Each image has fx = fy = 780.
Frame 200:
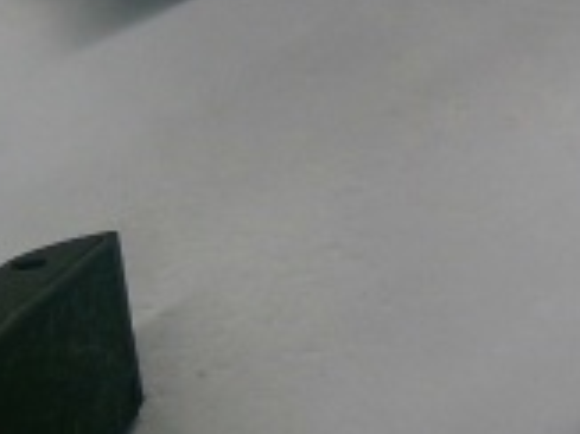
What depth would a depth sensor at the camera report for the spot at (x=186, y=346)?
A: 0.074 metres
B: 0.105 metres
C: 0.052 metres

B

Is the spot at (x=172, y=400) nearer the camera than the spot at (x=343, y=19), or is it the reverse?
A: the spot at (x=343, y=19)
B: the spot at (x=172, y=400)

B

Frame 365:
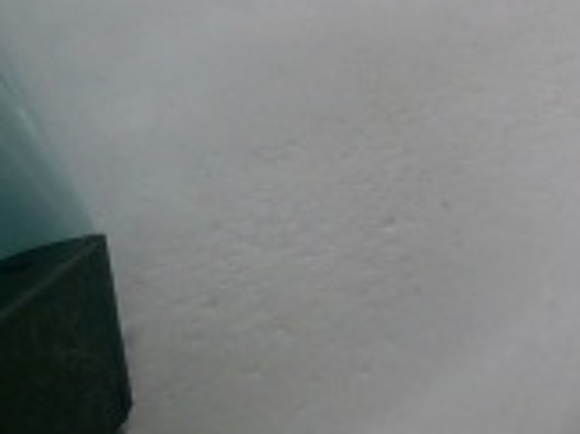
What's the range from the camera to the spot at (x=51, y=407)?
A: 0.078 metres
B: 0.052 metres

A

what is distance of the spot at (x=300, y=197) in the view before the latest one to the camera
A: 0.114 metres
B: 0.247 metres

A

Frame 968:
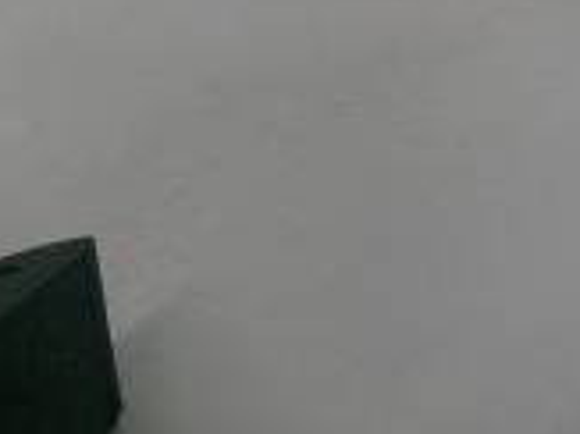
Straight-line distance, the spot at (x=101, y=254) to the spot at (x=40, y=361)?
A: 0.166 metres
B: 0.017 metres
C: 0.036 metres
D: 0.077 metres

C

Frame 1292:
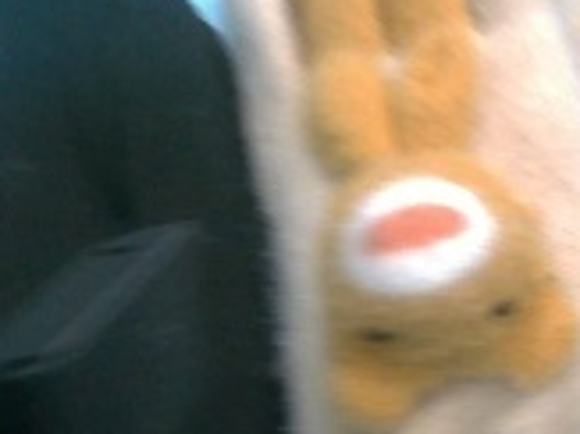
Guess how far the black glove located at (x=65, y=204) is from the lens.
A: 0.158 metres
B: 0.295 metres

A

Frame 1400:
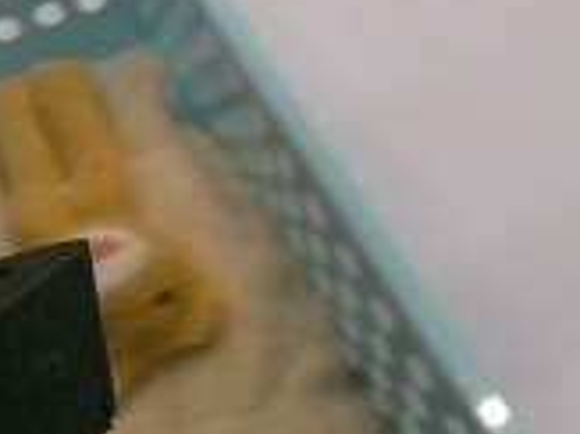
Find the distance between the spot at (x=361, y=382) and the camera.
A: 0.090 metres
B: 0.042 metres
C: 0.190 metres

C

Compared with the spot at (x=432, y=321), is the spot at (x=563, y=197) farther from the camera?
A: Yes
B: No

A

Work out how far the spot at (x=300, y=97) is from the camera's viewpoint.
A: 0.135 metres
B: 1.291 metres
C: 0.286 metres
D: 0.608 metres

C

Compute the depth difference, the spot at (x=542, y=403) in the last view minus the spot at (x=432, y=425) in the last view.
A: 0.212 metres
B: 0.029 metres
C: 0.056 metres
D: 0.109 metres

C

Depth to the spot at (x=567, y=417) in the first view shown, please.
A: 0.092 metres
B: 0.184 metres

A

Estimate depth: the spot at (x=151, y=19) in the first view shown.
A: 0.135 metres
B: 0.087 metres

A

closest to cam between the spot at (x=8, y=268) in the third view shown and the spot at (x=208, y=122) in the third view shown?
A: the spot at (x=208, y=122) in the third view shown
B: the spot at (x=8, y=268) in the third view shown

B

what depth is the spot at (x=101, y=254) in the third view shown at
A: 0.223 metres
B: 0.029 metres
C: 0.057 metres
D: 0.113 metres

D

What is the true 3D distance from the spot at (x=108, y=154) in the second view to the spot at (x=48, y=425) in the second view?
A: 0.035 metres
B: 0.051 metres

B

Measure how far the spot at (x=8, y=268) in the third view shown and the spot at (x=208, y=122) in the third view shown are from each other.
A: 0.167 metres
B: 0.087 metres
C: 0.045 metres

C

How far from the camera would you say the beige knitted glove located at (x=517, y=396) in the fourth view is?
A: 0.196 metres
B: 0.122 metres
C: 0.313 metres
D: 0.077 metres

B

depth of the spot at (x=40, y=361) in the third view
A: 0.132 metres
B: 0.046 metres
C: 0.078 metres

C

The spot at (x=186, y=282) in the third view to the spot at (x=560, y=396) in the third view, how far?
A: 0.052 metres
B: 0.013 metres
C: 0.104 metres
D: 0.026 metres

A

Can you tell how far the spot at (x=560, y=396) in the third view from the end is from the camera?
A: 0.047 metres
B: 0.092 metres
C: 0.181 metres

B

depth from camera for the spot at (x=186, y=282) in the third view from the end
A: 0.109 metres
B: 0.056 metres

A

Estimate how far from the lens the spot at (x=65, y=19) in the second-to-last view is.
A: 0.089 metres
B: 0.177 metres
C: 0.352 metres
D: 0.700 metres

B

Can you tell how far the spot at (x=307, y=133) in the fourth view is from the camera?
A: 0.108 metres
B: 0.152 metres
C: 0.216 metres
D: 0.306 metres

B

